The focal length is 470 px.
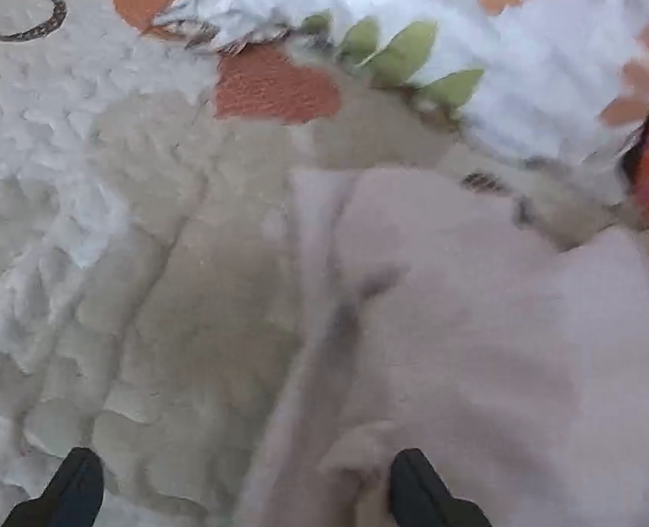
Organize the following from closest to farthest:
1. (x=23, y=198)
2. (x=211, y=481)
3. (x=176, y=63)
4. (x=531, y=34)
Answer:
(x=211, y=481) → (x=23, y=198) → (x=176, y=63) → (x=531, y=34)

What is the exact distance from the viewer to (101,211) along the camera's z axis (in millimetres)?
172

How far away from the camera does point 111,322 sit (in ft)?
0.497

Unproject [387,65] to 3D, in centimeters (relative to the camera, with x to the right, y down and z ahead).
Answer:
(4.9, -14.2, 31.2)

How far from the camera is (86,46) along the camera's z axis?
23.5 centimetres

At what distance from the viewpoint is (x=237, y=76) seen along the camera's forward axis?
26.7 cm

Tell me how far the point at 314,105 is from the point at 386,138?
49mm

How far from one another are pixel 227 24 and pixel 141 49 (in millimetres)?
57

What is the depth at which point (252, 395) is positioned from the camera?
0.161 m

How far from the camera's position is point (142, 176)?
7.62 inches

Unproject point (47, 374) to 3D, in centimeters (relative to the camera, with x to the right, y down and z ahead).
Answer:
(-8.8, 3.4, 12.8)

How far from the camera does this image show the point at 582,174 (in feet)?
1.219

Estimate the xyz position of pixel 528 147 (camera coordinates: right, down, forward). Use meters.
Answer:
(0.169, -0.098, 0.351)

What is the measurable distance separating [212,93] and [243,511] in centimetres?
21.5

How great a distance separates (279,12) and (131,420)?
0.276 metres

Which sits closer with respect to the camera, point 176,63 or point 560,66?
point 176,63

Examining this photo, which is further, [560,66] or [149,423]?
[560,66]

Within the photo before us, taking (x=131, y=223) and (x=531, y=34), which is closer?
(x=131, y=223)

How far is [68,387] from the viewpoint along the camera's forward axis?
0.427ft

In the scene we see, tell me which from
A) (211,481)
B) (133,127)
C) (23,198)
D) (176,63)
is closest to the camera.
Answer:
(211,481)

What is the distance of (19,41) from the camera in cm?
21.7

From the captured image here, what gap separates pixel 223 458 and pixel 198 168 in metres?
0.133

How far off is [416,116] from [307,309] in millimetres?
192
